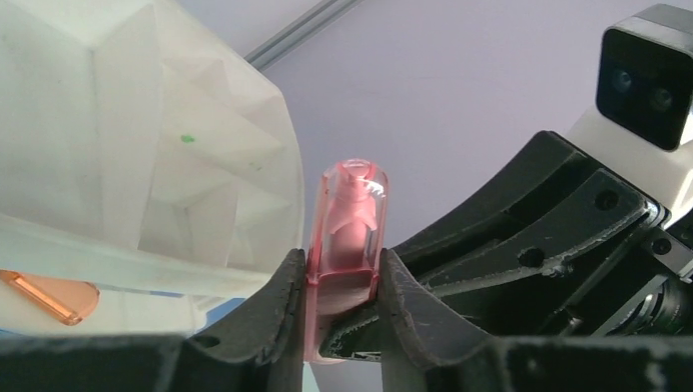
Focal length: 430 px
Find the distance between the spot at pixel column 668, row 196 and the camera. approximately 15.5cm
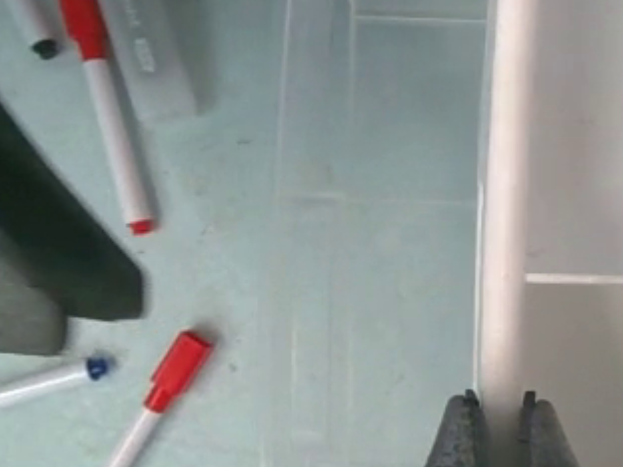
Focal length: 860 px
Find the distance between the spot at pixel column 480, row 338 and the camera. approximately 13.6cm
